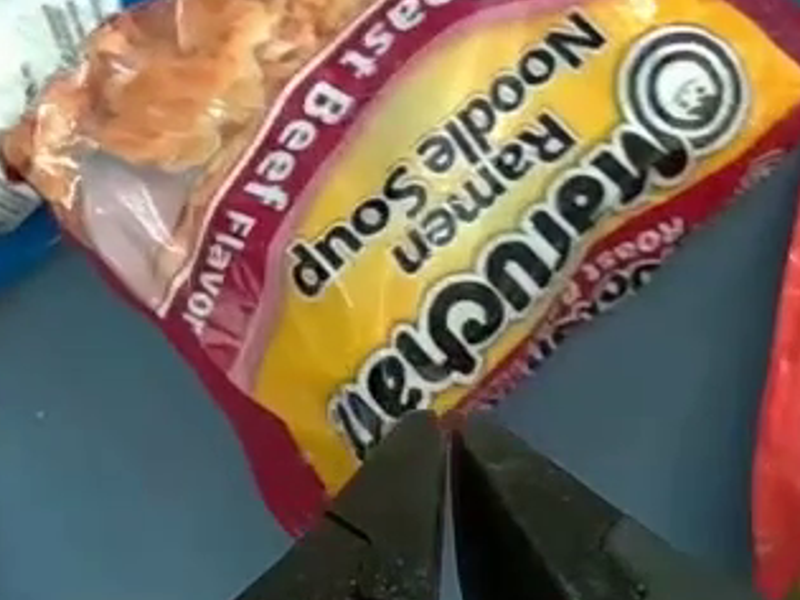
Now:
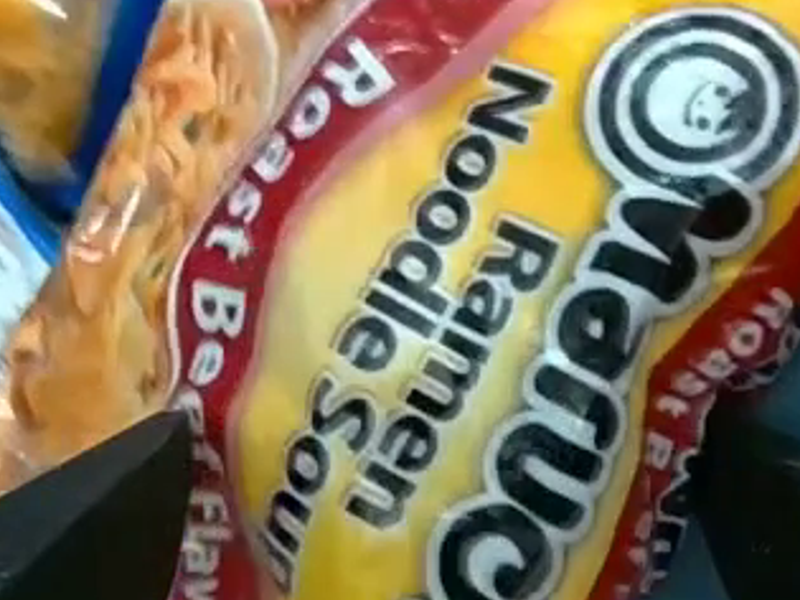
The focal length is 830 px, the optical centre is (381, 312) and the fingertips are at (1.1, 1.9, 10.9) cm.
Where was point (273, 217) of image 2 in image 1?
[395, 55]
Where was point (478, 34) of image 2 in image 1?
out of view
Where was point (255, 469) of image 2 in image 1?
[326, 207]
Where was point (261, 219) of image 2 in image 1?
[387, 54]
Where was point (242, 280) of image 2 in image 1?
[356, 91]
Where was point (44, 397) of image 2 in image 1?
[123, 99]
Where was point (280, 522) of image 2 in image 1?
[332, 246]
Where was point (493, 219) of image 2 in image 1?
[538, 109]
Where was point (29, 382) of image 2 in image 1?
[110, 82]
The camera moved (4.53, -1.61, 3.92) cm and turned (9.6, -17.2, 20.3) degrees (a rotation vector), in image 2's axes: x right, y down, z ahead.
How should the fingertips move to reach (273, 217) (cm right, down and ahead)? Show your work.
Match in image 1: (395, 55)
Lens distortion: small
With the camera's turn undone = (395, 55) rotated by (-9.6, 17.2, -20.3) degrees = (575, 160)
Shift in x = 575 − 273 = 302 px
Pixels from centre = 575 − 381 = 194 px
Depth = (focal length × move right − pixels from centre × move ahead) ÷ shift = (830 × 4.53 − 194 × 3.92) ÷ 302 = (3759.9 − 760.48) ÷ 302 = 2999.42 ÷ 302 = 9.9 cm
Right of the camera = (x − centre x) × depth ÷ focal length = (273 − 381) × 9.9 ÷ 830 = -1.3 cm
Down from the camera = (y − centre y) × depth ÷ focal length = (217 − 312) × 9.9 ÷ 830 = -1.1 cm
From the fingertips = (right, down, depth) − fingertips = (-1.3, -1.1, 9.9) − (1.1, 1.9, 10.9) = (-2.4, -3.0, -1.0) cm
Between the fingers? no
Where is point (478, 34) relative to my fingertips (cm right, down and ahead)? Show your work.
Match in image 1: out of view, so can't triangulate
Estimated depth ≈ 9.8 cm
Right of the camera = (x − centre x) × depth ÷ focal length = (478 − 381) × 9.8 ÷ 830 = 1.1 cm
Down from the camera = (y − centre y) × depth ÷ focal length = (34 − 312) × 9.8 ÷ 830 = -3.3 cm
From the fingertips = (right, down, depth) − fingertips = (1.1, -3.3, 9.8) − (1.1, 1.9, 10.9) = (0.0, -5.2, -1.1) cm
Between the fingers? no
